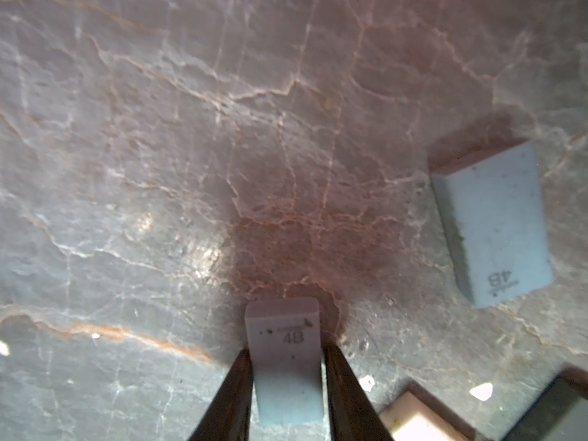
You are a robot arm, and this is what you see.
Check the length of the grey-blue eraser at (487, 187). No need to be exact. 0.05 m
Do you think the grey-blue eraser at (487, 187) or the white eraser at (411, 421) is closer to the camera? The grey-blue eraser
